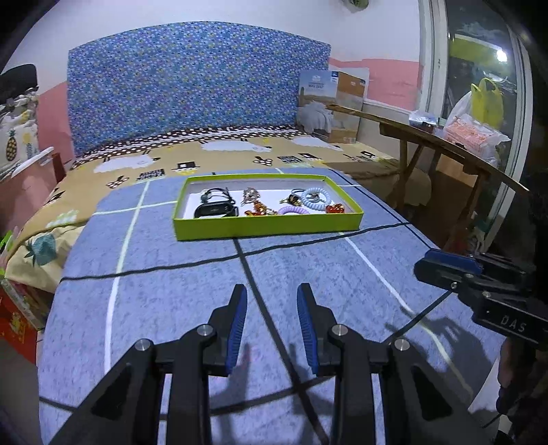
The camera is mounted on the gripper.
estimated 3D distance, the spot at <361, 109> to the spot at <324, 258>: 1495mm.
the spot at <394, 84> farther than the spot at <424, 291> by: 772mm.
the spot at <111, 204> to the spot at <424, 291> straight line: 548mm.
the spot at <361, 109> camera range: 1246mm.
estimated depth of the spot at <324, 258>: 262mm.
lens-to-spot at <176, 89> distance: 1009mm.
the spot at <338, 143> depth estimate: 1305mm.
